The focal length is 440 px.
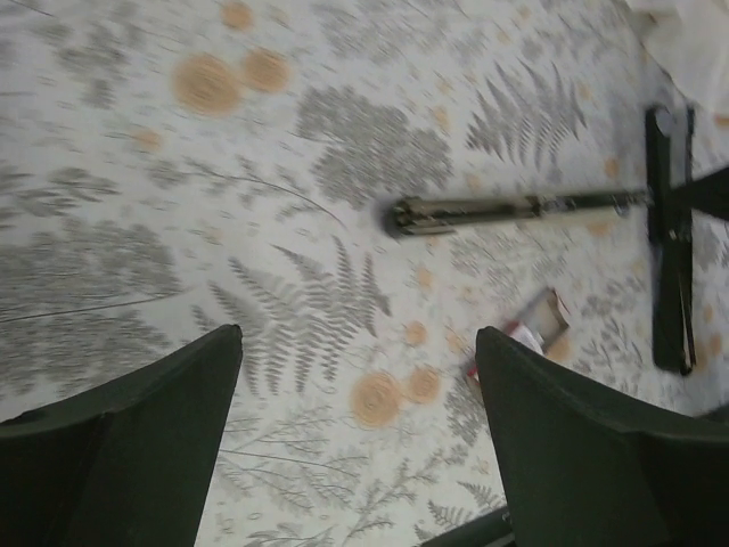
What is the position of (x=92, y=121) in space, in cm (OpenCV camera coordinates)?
(-15.6, -9.0, 24.9)

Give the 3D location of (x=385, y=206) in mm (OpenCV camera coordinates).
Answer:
(14, -54, 329)

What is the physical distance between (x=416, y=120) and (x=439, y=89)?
0.04 metres

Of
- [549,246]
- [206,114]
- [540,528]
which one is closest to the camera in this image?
[540,528]

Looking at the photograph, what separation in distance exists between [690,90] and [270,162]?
0.51 metres

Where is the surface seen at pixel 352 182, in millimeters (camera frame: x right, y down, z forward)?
(-11, -69, 318)

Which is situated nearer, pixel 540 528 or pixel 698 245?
pixel 540 528

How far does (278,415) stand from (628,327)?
360mm

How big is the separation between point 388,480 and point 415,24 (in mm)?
351

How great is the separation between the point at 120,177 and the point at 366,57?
0.634ft

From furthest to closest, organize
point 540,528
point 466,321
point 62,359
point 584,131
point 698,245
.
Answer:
1. point 698,245
2. point 584,131
3. point 466,321
4. point 62,359
5. point 540,528

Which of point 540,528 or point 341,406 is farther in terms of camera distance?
point 341,406

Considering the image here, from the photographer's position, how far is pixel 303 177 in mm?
303

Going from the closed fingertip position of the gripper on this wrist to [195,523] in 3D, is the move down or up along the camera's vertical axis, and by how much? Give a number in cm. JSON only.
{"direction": "down", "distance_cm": 4.3}

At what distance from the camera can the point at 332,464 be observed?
0.985ft

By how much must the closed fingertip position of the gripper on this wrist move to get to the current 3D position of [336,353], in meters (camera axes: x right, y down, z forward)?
(-0.017, 0.033, 0.157)

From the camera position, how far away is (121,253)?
0.827 feet

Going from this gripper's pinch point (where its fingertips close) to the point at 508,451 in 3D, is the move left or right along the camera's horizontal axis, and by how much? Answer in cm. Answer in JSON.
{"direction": "right", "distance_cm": 4.1}

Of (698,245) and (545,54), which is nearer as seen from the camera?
(545,54)

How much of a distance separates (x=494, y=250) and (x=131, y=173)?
0.898 ft

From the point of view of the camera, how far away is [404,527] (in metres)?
0.32

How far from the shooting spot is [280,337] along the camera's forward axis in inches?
11.41

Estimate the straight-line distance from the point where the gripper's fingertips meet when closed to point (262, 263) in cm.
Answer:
15.5

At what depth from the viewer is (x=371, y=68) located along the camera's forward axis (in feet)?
1.08

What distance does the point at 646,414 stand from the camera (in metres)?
0.08

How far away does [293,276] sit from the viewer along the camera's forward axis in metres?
0.30

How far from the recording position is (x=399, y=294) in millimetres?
330
